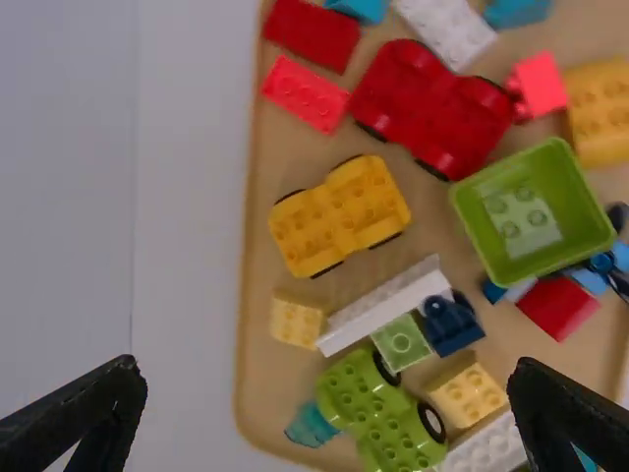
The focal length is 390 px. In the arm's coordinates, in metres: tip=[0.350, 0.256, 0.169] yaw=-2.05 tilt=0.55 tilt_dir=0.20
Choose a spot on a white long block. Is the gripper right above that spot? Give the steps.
White long block: at (383, 304)
Where the gripper would land: (412, 287)
Offset right in the image ≈ -0.018 m
Offset up in the image ≈ -0.011 m
Image right, in the arm's axes = (cos(yaw), sin(yaw)) = (cos(-2.05), sin(-2.05)) = (-0.461, -0.887)
Image up, in the arm's axes = (-sin(yaw), cos(yaw)) = (0.887, -0.461)
Move = offset right · image right + offset up · image up = -0.018 · (-0.461, -0.887) + (-0.011) · (0.887, -0.461) = (-0.001, 0.021) m
Target = tip + move = (0.350, 0.256) + (-0.001, 0.021) = (0.349, 0.277) m
Length of the move = √((-0.001)² + 0.021²) = 0.021 m
Lined up (within 0.02 m)? 0.021 ≥ 0.02, so no
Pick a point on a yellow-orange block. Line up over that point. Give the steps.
Yellow-orange block: at (600, 109)
Where the gripper would land: (412, 287)
Offset right in the image ≈ 0.102 m
Offset up in the image ≈ 0.103 m
Image right, in the arm's axes = (cos(yaw), sin(yaw)) = (cos(-2.05), sin(-2.05)) = (-0.461, -0.887)
Image up, in the arm's axes = (-sin(yaw), cos(yaw)) = (0.887, -0.461)
Move = offset right · image right + offset up · image up = 0.102 · (-0.461, -0.887) + 0.103 · (0.887, -0.461) = (0.044, -0.138) m
Target = tip + move = (0.350, 0.256) + (0.044, -0.138) = (0.394, 0.118) m
Length of the move = √(0.044² + (-0.138)²) = 0.145 m
Lined up already (within 0.02 m)? 0.145 ≥ 0.02, so no
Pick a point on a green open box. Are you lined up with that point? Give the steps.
Green open box: at (531, 210)
Where the gripper would land: (412, 287)
Offset right in the image ≈ 0.067 m
Offset up in the image ≈ 0.046 m
Image right, in the arm's axes = (cos(yaw), sin(yaw)) = (cos(-2.05), sin(-2.05)) = (-0.461, -0.887)
Image up, in the arm's axes = (-sin(yaw), cos(yaw)) = (0.887, -0.461)
Move = offset right · image right + offset up · image up = 0.067 · (-0.461, -0.887) + 0.046 · (0.887, -0.461) = (0.010, -0.081) m
Target = tip + move = (0.350, 0.256) + (0.010, -0.081) = (0.360, 0.175) m
Length of the move = √(0.010² + (-0.081)²) = 0.082 m
Lined up (within 0.02 m)? 0.082 ≥ 0.02, so no
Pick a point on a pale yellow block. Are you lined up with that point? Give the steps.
Pale yellow block: at (296, 320)
Where the gripper would land: (412, 287)
Offset right in the image ≈ -0.088 m
Offset up in the image ≈ -0.032 m
Image right, in the arm's axes = (cos(yaw), sin(yaw)) = (cos(-2.05), sin(-2.05)) = (-0.461, -0.887)
Image up, in the arm's axes = (-sin(yaw), cos(yaw)) = (0.887, -0.461)
Move = offset right · image right + offset up · image up = -0.088 · (-0.461, -0.887) + (-0.032) · (0.887, -0.461) = (0.012, 0.093) m
Target = tip + move = (0.350, 0.256) + (0.012, 0.093) = (0.362, 0.349) m
Length of the move = √(0.012² + 0.093²) = 0.094 m
Lined up (within 0.02 m)? 0.094 ≥ 0.02, so no
